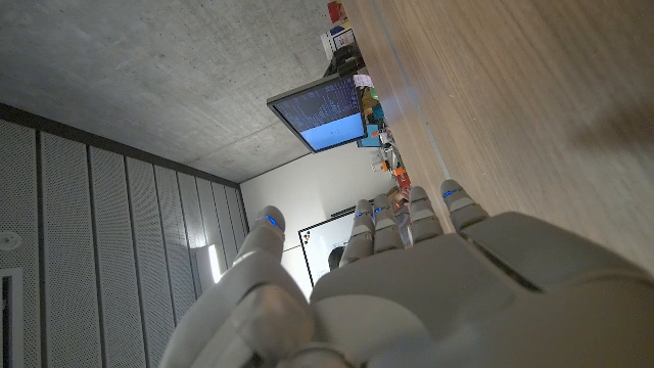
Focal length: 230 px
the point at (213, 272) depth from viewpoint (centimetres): 175.1
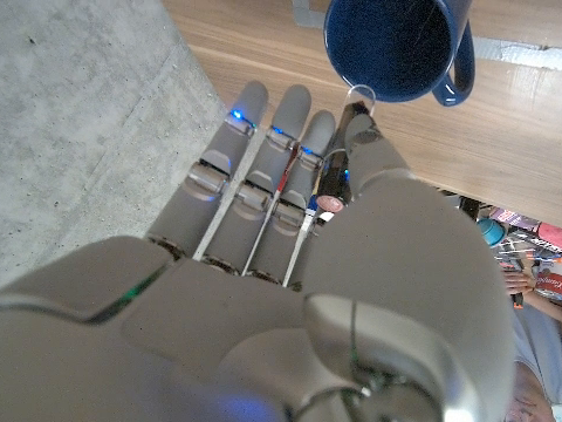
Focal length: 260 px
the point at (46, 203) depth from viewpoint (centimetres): 35.7
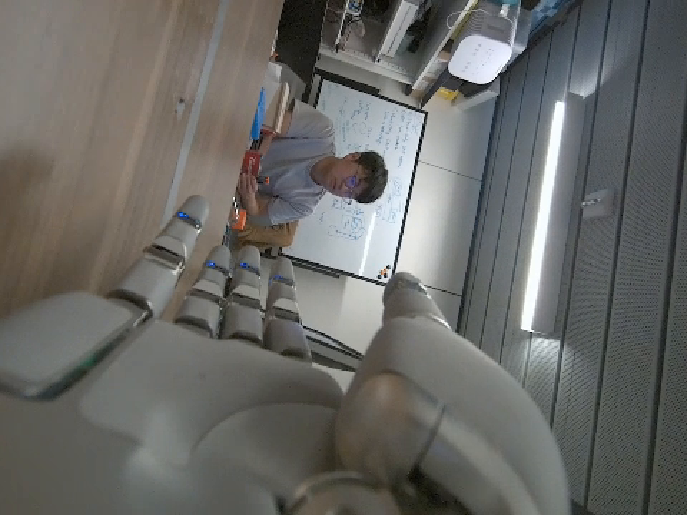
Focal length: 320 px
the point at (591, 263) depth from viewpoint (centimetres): 162.7
